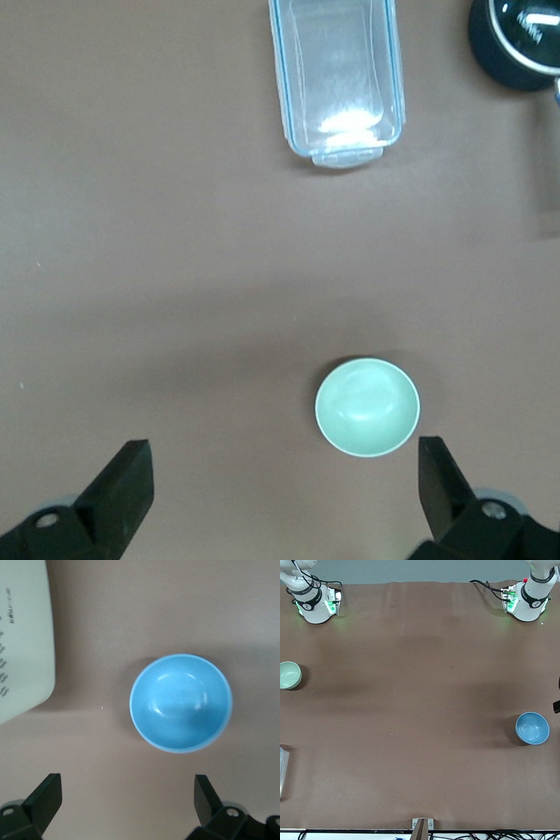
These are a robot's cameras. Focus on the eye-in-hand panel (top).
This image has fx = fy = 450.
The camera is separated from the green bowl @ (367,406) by 62.2 centimeters.
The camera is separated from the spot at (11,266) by 65.1 centimeters.
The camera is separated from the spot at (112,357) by 65.5 centimeters.
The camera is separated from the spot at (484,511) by 9.9 centimeters.
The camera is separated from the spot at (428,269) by 59.1 centimeters.
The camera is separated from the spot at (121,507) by 12.9 centimeters.
